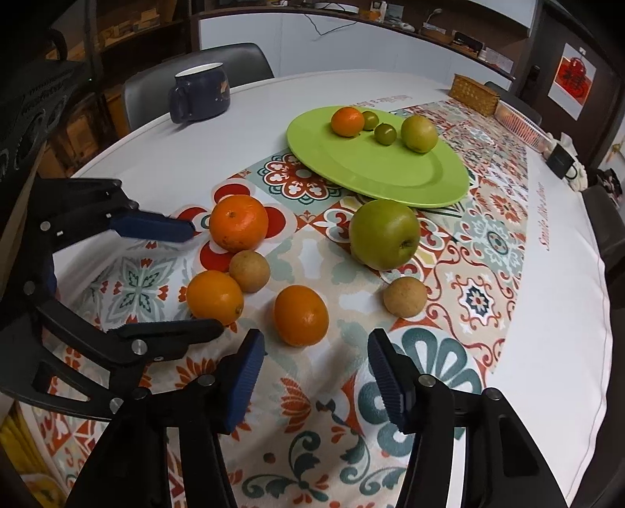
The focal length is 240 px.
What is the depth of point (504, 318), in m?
0.16
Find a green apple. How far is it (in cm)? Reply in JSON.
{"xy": [385, 230], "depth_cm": 13.9}
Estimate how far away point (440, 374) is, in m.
0.13
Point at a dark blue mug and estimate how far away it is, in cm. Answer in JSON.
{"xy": [200, 94], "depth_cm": 25.0}
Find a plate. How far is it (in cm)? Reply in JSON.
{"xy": [433, 179], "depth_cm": 23.3}
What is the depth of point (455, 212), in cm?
21.8
